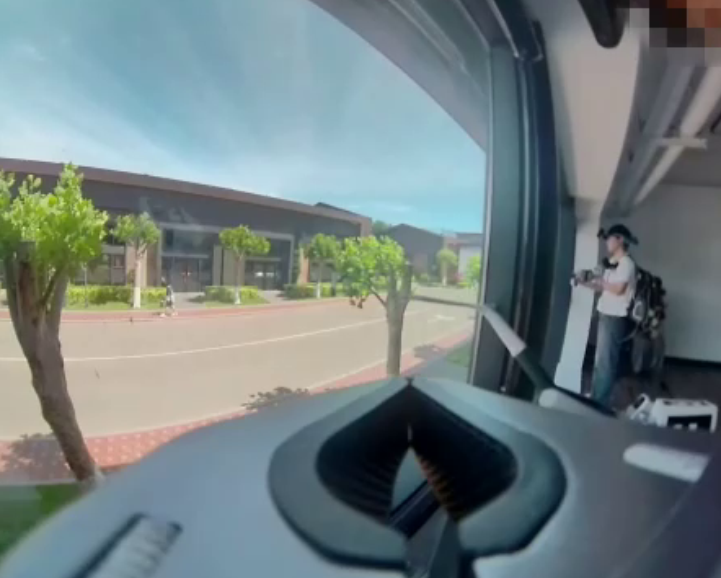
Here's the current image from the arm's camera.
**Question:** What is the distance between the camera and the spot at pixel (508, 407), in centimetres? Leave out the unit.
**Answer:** 7.5

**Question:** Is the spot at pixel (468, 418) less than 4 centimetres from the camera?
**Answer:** No.

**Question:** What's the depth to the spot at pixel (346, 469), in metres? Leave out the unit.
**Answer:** 0.073

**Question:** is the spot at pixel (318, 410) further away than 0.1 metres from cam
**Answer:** No.

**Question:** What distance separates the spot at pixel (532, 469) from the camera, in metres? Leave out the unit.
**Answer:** 0.046

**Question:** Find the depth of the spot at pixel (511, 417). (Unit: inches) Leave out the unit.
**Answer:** 2.7

